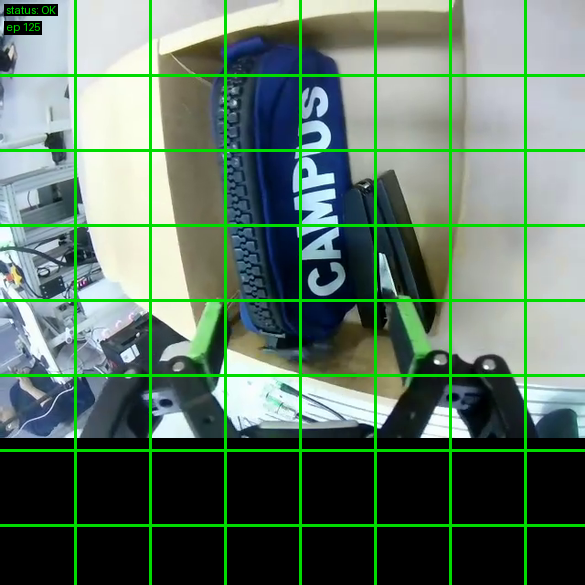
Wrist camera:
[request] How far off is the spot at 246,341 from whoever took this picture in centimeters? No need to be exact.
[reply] approximately 25 cm
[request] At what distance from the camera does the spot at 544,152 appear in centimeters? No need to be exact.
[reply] approximately 17 cm
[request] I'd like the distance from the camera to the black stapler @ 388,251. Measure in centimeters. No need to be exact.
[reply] approximately 21 cm
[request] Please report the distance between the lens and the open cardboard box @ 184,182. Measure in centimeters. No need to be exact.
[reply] approximately 23 cm
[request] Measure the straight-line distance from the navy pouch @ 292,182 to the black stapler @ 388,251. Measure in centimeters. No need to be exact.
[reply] approximately 8 cm
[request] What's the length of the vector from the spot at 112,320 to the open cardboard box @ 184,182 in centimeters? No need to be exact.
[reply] approximately 211 cm
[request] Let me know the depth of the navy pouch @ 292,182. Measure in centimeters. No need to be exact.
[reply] approximately 20 cm
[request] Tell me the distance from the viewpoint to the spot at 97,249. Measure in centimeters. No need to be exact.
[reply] approximately 38 cm
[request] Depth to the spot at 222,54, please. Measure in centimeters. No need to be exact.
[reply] approximately 18 cm
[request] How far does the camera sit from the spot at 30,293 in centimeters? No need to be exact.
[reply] approximately 135 cm
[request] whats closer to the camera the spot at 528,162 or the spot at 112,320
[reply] the spot at 528,162
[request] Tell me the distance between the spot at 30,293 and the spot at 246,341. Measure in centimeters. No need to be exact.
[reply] approximately 179 cm
